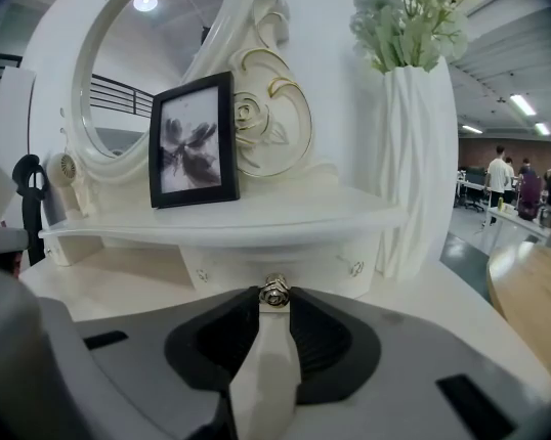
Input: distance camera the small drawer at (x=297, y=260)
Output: Maybe 0.118m.
